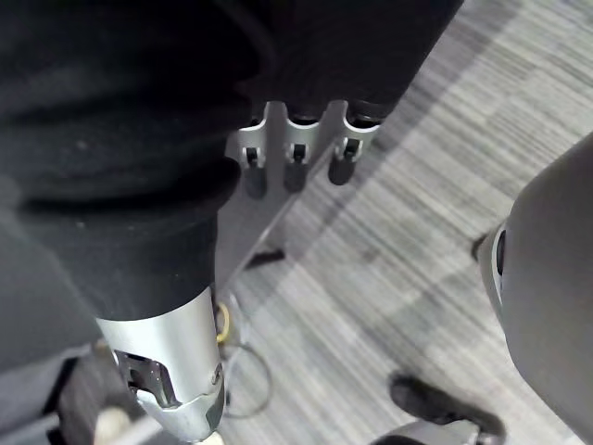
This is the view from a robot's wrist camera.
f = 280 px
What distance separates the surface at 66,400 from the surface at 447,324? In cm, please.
It's about 150.2 centimetres.
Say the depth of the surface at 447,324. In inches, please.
Looks like 21.6 inches.
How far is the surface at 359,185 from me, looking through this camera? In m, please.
I'd say 0.630 metres.
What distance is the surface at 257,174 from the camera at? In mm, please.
155 millimetres or so.
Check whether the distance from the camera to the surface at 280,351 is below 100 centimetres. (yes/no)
Yes.
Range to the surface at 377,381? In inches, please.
Depth: 23.9 inches.
